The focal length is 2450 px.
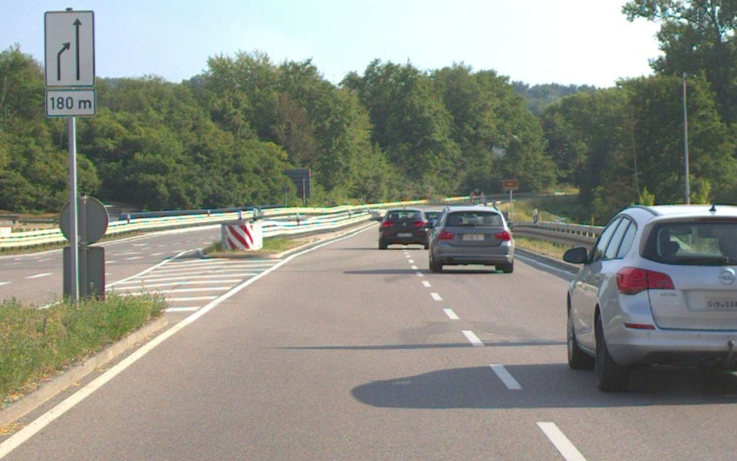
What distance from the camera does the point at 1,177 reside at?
28686 millimetres

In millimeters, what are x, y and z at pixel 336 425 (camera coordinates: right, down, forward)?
(-216, 1309, 16567)

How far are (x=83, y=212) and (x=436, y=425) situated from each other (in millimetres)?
13626

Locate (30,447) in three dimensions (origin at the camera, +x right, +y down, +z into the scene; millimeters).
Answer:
(-2064, 1311, 15014)

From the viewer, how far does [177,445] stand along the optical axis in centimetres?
1522

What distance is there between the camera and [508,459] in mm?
14420

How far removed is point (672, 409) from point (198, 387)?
407 cm

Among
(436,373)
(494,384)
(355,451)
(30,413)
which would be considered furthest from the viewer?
(436,373)

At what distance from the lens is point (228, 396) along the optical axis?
19070 mm

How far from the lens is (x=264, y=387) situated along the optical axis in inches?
785

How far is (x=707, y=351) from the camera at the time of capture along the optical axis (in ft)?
58.3

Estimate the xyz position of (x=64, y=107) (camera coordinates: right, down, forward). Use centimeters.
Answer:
(-353, -143, 2857)

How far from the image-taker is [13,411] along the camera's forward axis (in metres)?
16.3

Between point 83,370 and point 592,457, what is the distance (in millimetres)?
6412

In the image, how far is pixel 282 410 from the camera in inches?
699

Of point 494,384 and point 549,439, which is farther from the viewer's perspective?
point 494,384

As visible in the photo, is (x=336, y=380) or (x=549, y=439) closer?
(x=549, y=439)

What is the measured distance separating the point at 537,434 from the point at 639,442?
780 mm

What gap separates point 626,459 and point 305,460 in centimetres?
190

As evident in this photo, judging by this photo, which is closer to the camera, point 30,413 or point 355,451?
point 355,451

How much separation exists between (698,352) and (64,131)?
1280 cm

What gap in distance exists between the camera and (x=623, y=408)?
1816 cm

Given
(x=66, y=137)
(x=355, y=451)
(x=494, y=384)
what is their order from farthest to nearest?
(x=66, y=137) → (x=494, y=384) → (x=355, y=451)
